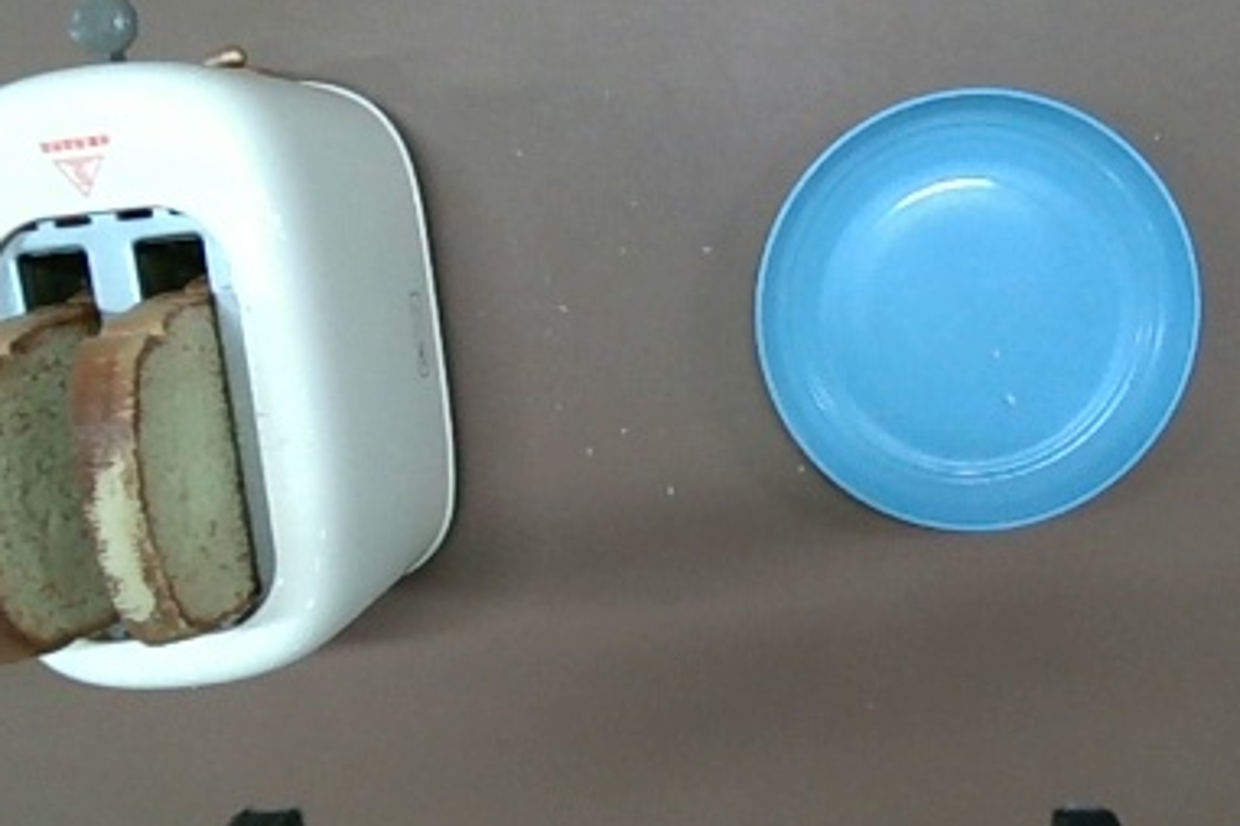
<question>For a 42 cm opening, is the blue plate narrow enough?</question>
<answer>Yes.</answer>
